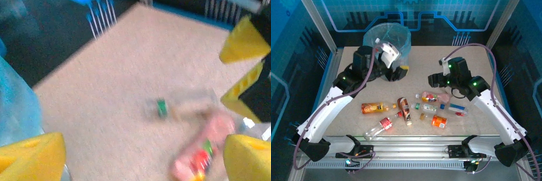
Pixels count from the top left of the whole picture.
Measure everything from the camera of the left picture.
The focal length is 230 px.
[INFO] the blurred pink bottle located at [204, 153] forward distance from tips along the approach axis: 228mm
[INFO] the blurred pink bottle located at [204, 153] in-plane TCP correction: 113mm to the right and 264mm down
